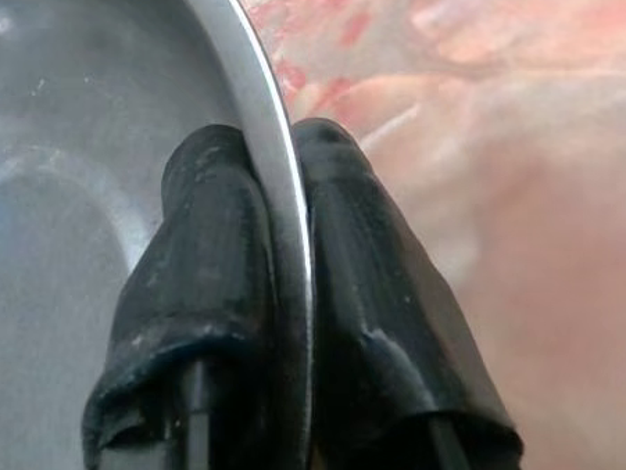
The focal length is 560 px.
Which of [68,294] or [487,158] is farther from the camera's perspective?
[487,158]

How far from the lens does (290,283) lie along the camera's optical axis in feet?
0.21

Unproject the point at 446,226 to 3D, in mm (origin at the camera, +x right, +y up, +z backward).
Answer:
(37, 2, -160)

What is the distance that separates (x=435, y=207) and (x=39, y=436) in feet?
0.39

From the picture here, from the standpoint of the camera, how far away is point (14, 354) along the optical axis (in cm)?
12.7

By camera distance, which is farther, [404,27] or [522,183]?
[404,27]

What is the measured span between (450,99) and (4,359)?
15.6cm

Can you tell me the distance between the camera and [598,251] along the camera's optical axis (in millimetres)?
130

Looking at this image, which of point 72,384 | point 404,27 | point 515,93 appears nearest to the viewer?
point 72,384

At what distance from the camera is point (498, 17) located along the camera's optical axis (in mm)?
208

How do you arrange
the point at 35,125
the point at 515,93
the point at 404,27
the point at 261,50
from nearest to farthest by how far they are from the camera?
the point at 261,50, the point at 35,125, the point at 515,93, the point at 404,27

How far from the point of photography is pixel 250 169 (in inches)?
2.79

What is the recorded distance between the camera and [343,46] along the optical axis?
0.26 m

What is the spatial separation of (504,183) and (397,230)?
10.3 cm

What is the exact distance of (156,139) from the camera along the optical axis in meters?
0.12

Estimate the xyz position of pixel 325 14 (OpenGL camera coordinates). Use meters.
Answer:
(0.006, 0.116, -0.294)

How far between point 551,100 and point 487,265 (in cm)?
5.7

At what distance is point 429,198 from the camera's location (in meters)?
0.17

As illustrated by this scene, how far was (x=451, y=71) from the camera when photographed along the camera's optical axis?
20.3 centimetres

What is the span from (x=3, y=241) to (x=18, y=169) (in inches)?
0.78

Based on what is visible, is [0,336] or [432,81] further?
[432,81]

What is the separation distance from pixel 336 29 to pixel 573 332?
20.0 cm

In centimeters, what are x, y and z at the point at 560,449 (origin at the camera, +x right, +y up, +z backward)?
(4.6, -4.0, -10.9)
